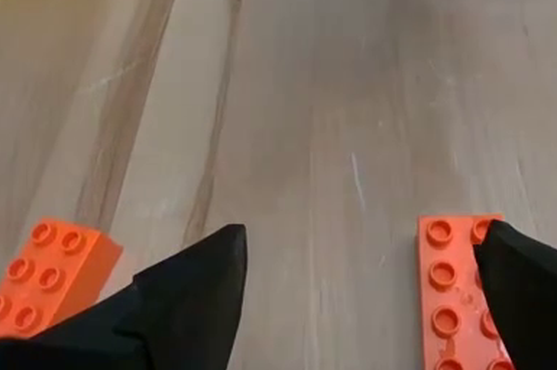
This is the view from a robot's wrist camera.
Question: To center the orange bar block located at column 465, row 310 on the gripper's axis, what sideways and vertical motion is required in cm?
Answer: 3.8 right, 4.6 down

Question: By how much should the gripper move forward to bring its tips level with the orange bar block located at column 465, row 310 in cm?
Answer: 3.3

